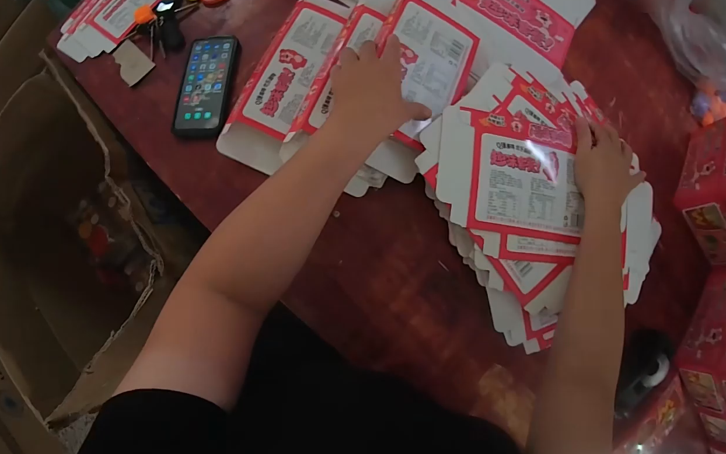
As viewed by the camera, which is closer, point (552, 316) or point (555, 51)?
point (552, 316)

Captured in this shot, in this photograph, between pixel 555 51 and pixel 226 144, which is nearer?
pixel 226 144

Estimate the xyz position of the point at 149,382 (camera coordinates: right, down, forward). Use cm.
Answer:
(-14.1, 10.6, 19.4)

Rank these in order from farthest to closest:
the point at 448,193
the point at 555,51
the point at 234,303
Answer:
the point at 555,51 → the point at 448,193 → the point at 234,303

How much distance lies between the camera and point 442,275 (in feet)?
1.45

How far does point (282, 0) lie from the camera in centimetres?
48.2

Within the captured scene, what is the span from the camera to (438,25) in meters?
0.42

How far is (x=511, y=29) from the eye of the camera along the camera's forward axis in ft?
1.57

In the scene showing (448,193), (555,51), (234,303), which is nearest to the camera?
(234,303)

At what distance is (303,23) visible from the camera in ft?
1.39

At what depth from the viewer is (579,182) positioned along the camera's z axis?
15.54 inches

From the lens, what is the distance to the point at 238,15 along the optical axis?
47.7 cm

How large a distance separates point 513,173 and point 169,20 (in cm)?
56.1

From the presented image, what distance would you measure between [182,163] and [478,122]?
388 millimetres

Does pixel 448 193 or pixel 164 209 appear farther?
pixel 164 209

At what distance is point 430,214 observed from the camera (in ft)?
1.46

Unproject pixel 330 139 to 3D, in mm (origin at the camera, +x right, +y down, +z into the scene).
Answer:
(-30, -81, 322)

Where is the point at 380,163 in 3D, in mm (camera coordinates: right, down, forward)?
(21, -78, 434)

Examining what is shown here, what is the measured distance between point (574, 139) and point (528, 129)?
72 millimetres

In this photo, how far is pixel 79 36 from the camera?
1.459 ft

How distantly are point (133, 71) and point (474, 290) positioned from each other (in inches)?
23.87

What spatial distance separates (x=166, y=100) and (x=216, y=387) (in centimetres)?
42.0

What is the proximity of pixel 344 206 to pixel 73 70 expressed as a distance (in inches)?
22.12
